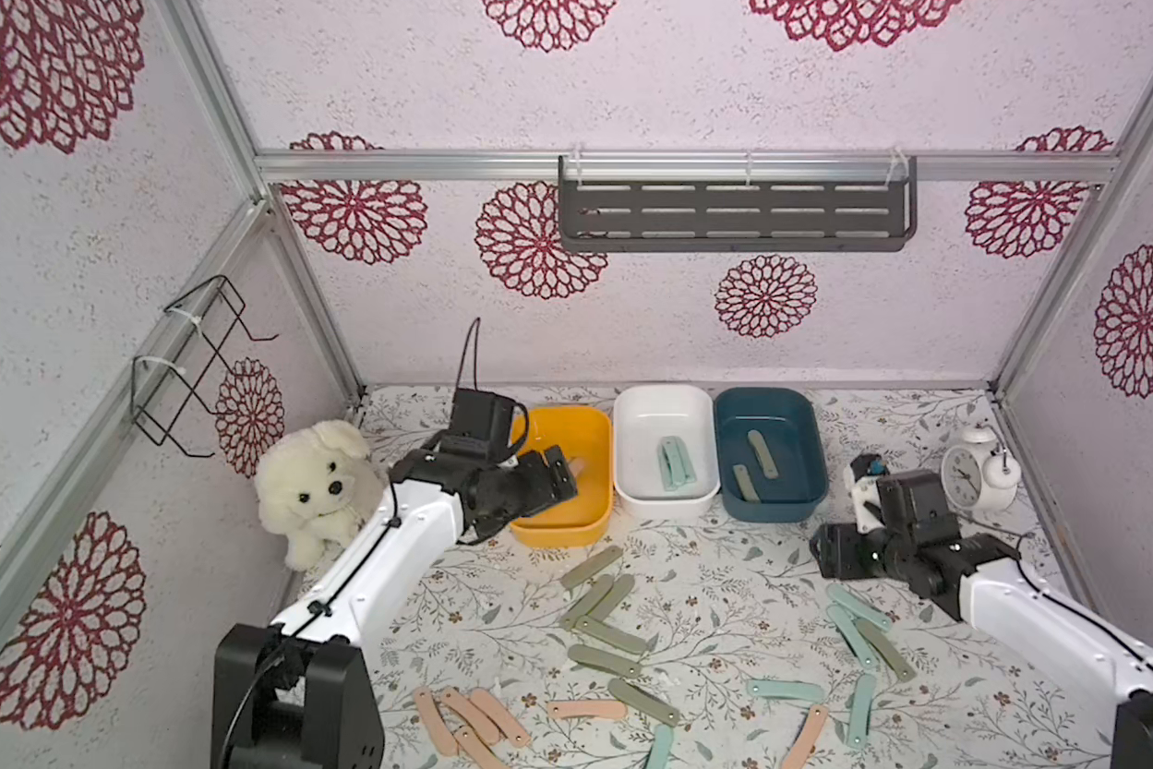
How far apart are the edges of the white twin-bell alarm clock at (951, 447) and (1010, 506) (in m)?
0.116
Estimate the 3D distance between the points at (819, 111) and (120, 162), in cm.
81.8
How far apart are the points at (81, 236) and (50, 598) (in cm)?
35.2
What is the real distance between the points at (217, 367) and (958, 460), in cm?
102.3
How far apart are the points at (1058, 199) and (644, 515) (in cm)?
76.9
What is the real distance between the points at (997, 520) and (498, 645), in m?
0.769
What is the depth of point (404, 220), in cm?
102.2
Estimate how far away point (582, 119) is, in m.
0.914
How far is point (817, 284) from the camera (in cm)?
112.9
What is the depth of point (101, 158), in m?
0.701
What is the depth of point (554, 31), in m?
0.832
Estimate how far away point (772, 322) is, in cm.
119.0
